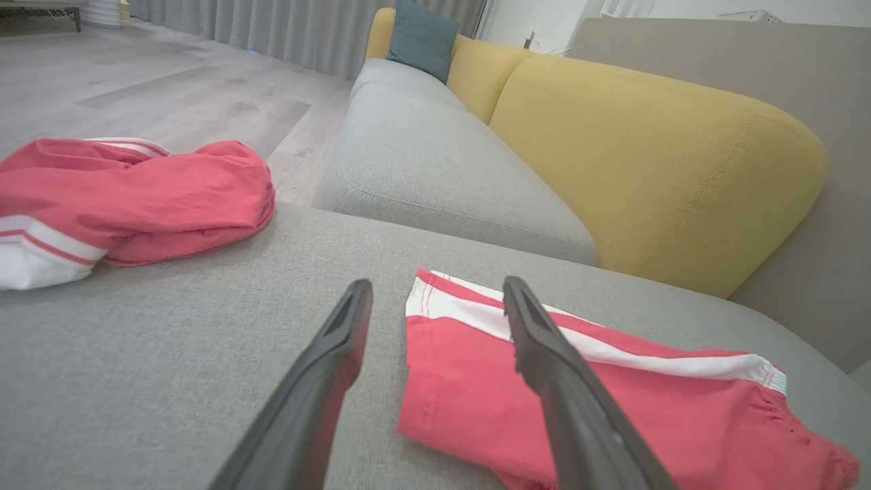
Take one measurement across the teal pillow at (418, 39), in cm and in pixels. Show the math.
True size ≈ 43.7 cm
Edge pixels: (392, 33), (452, 47)
Apparent size = √((452 - 392)² + (47 - 33)²) = 62 px
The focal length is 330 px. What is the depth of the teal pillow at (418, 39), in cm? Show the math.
Distance from the camera = focal length × true size / apparent size = 330 × 43.7 / 62 = 232.6 cm
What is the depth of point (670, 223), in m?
0.61
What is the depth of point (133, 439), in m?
0.14
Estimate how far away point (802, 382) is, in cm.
37.3
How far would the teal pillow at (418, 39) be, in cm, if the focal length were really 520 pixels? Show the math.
Distance from the camera = focal length × true size / apparent size = 520 × 43.7 / 62 = 366.5 cm
